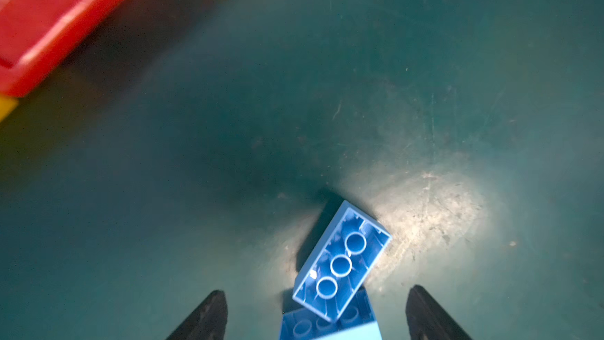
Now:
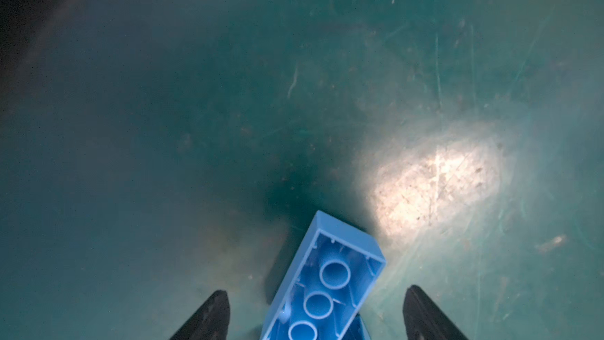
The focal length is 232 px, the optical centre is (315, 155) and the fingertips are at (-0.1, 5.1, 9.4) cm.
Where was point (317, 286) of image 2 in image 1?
[341, 251]
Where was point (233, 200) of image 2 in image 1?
[284, 186]
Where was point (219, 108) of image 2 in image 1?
[284, 121]
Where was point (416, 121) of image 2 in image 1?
[416, 146]
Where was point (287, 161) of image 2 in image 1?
[326, 163]
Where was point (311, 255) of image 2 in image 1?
[340, 227]
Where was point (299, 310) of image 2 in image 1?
[326, 269]
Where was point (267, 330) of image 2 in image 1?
[300, 284]
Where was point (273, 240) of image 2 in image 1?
[308, 220]
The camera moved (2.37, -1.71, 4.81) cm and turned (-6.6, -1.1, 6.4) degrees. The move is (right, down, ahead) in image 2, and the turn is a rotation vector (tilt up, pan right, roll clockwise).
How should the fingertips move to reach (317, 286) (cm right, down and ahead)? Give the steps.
Match in image 1: (341, 251)
Lens distortion: small
Without the rotation = (341, 251) rotated by (6.6, 1.1, -6.4) degrees = (353, 218)
Parallax in y = 218 - 286 = -68 px
Pixels from centre = 218 - 155 = 63 px
Depth = (focal length * move down - pixels from centre * move ahead) / parallax = (232 * (-1.71) - 63 * 4.81) / (-68) = (-396.72 - 303.03) / (-68) = -699.75 / (-68) = 10.3 cm
Right of the camera ≈ 0.1 cm
Down from the camera ≈ 5.4 cm
Offset = (right, down, depth) - fingertips = (0.1, 5.4, 10.3) - (-0.1, 5.1, 9.4) = (0.2, 0.3, 0.9) cm
Between the fingers? maybe
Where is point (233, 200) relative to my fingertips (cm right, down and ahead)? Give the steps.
Match in image 1: (284, 186)
Lens distortion: small
Without the rotation = (284, 186) rotated by (6.6, 1.1, -6.4) degrees = (291, 162)
Parallax in x = 291 - 233 = 58 px
Pixels from centre = 291 - 315 = -24 px
Depth = (focal length * move right - pixels from centre * move ahead) / parallax = (232 * 2.37 - (-24) * 4.81) / 58 = (549.84 - (-115.44)) / 58 = 665.28 / 58 = 11.5 cm
Right of the camera ≈ -4.0 cm
Down from the camera ≈ 2.0 cm
Offset = (right, down, depth) - fingertips = (-4.0, 2.0, 11.5) - (-0.1, 5.1, 9.4) = (-3.9, -3.1, 2.1) cm
Between the fingers? no
